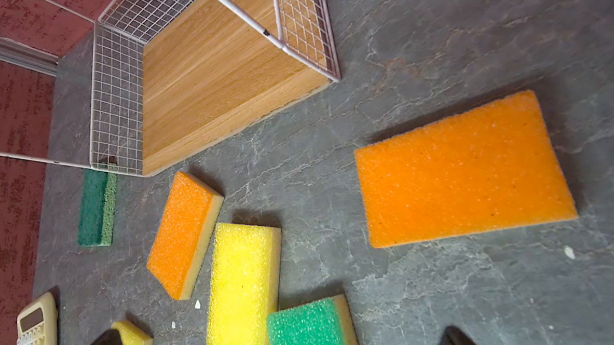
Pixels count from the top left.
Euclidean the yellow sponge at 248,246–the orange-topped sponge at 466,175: 0.187 meters
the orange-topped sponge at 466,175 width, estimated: 0.068 meters
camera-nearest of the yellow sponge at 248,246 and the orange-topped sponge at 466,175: the orange-topped sponge
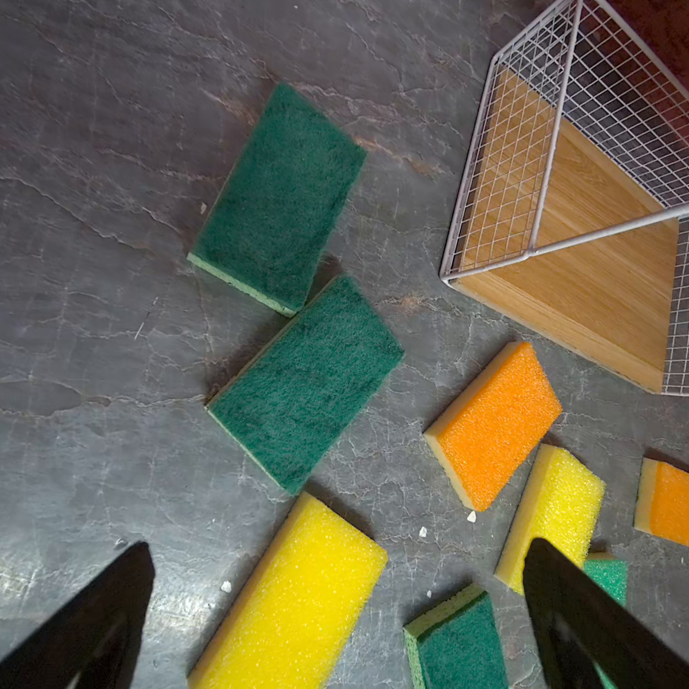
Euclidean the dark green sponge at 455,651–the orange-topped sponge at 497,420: 0.156 meters
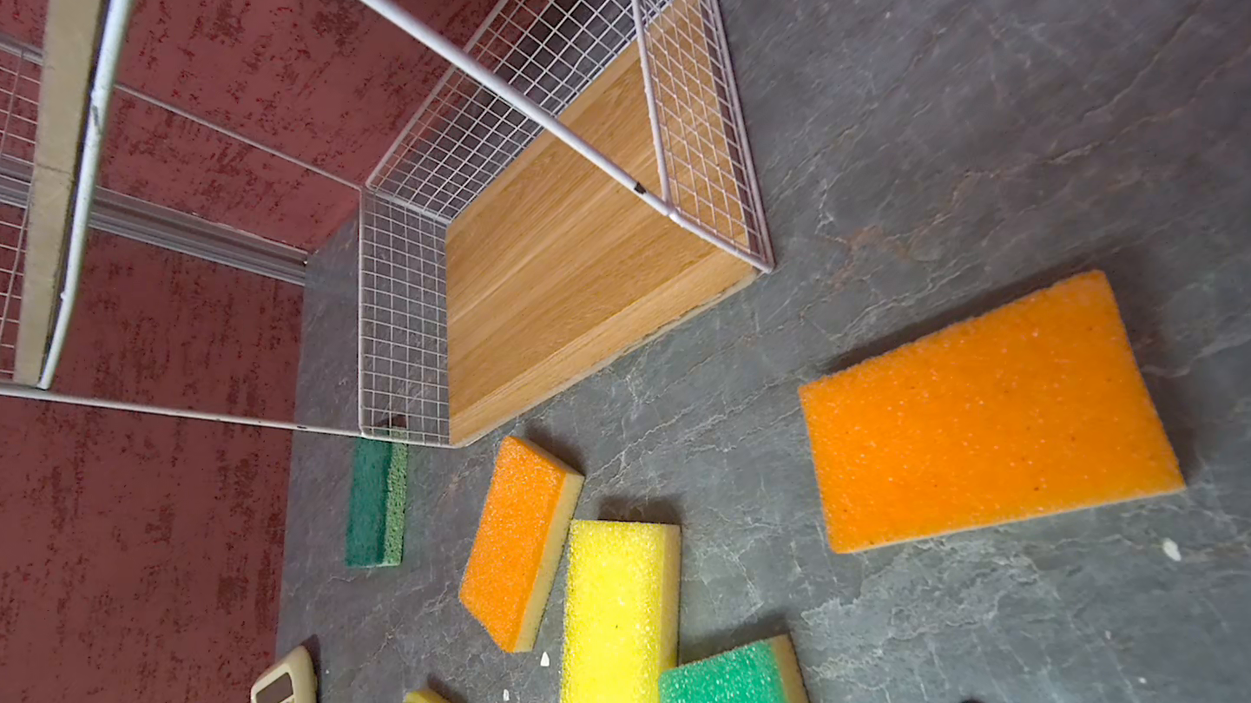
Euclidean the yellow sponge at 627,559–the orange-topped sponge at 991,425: 0.186 meters
